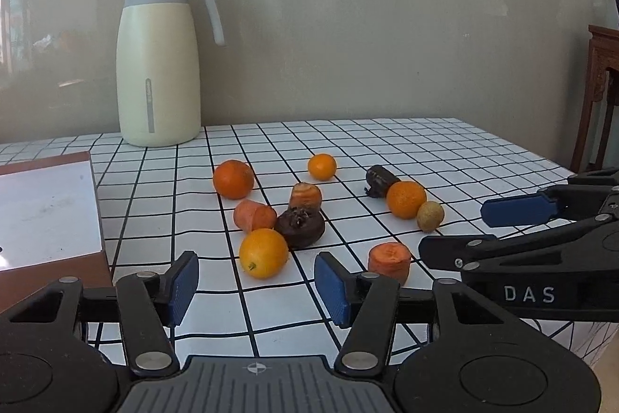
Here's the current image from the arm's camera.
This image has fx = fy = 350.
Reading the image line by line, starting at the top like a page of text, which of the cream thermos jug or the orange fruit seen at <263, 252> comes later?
The orange fruit
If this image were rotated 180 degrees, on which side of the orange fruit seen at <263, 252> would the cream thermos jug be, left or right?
Right
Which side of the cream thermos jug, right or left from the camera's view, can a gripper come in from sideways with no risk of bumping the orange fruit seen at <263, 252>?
Left
